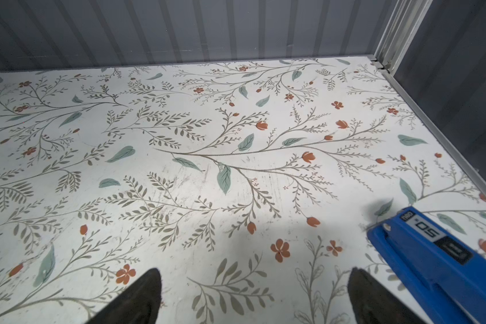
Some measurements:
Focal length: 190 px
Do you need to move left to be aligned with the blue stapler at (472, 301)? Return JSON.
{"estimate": false}
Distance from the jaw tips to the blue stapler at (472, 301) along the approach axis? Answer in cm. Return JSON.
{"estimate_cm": 0.8}
